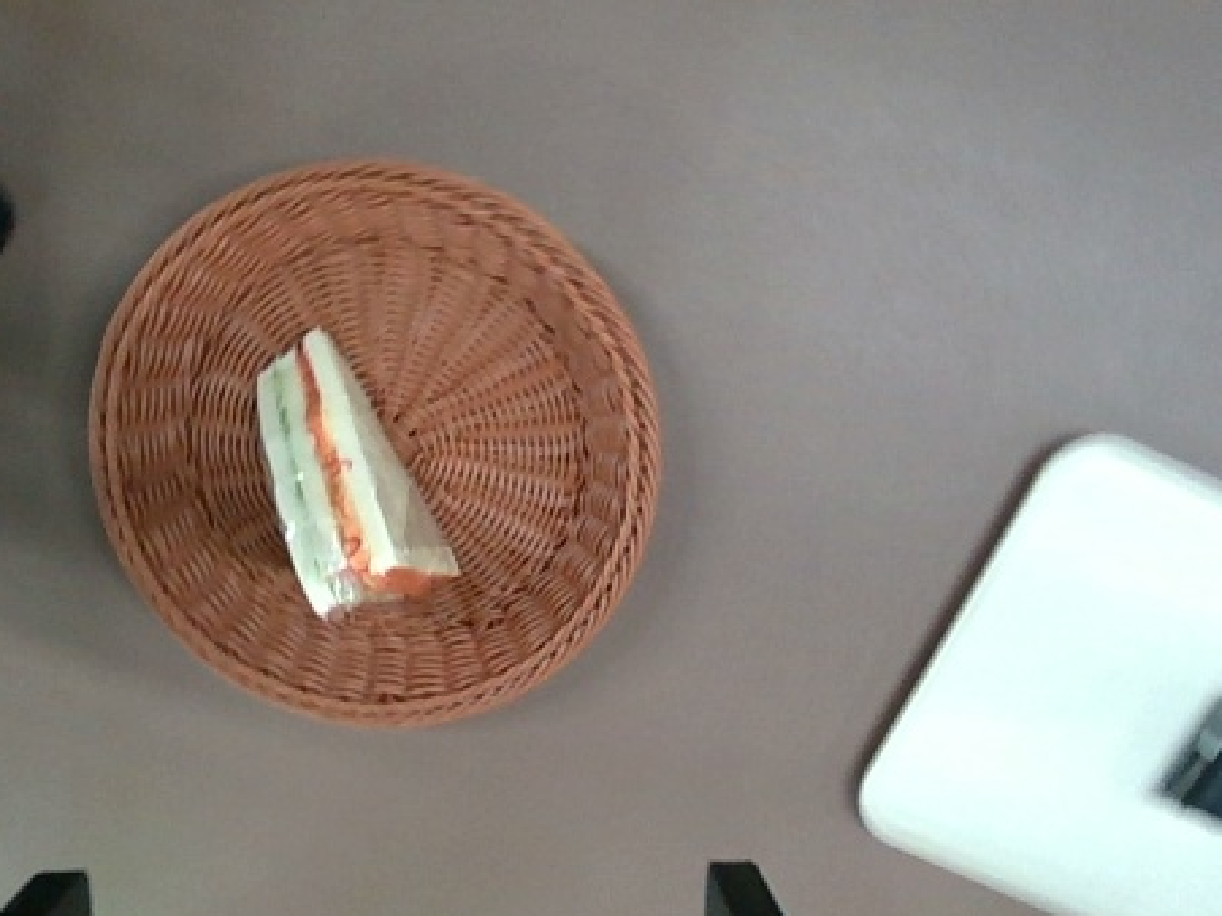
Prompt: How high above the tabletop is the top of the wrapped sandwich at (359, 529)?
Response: 0.129 m

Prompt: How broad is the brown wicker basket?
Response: 0.291 m

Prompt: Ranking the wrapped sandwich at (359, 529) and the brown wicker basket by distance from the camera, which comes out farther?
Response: the brown wicker basket

